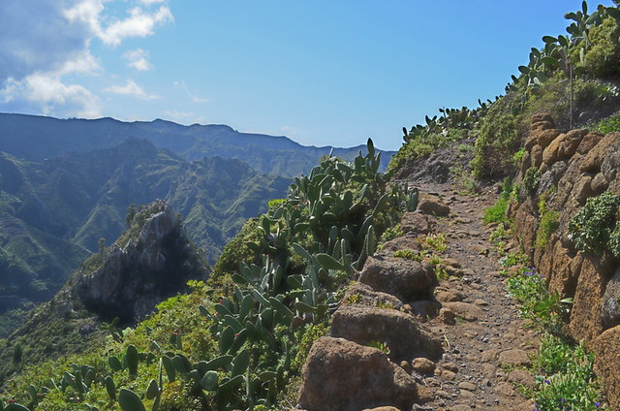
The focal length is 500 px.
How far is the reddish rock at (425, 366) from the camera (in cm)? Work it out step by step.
Opposite edges: (411, 366), (436, 366)
Actual span ~ 25.6 cm
Apparent span = 436 - 411 = 25 px
Distance = focal length * actual span / apparent span = 500 * 25.6 / 25 = 512.0 cm
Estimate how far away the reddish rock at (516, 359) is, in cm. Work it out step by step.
Opposite edges: (497, 360), (529, 357)
Actual span ~ 34.0 cm
Apparent span = sqrt((529 - 497)**2 + (360 - 357)**2) = 32 px
Distance = focal length * actual span / apparent span = 500 * 34.0 / 32 = 531.2 cm
